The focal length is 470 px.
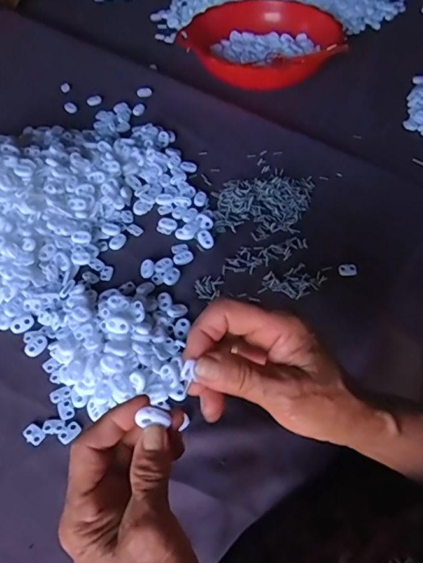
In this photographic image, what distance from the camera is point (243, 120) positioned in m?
0.693

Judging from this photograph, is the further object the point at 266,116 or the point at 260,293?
the point at 266,116

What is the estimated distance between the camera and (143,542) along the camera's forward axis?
0.749 feet

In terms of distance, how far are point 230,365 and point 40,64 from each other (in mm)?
740

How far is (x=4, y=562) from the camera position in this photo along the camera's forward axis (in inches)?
13.58

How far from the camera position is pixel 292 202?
0.568 metres

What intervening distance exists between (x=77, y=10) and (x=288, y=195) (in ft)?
2.307

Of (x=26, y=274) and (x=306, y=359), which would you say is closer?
(x=306, y=359)

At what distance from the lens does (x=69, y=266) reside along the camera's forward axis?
0.505 metres

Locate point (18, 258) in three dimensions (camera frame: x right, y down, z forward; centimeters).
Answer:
(-20.3, -2.4, 48.9)

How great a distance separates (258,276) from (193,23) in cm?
50.0

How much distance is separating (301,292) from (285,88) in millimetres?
347

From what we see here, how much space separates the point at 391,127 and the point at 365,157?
0.319ft

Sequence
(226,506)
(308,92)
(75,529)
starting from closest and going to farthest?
1. (75,529)
2. (226,506)
3. (308,92)

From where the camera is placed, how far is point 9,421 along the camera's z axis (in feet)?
1.344

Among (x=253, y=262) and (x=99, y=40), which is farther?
(x=99, y=40)

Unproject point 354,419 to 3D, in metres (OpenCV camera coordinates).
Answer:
(0.083, 0.080, 0.271)

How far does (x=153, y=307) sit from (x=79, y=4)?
829 mm

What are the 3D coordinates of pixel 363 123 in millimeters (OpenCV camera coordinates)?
(216, -225, 662)

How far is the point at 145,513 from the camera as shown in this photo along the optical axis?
23.6 cm

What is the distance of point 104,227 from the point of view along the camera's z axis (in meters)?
0.544

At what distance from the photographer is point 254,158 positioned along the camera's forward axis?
2.064 ft

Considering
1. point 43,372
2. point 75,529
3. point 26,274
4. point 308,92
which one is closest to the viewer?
point 75,529
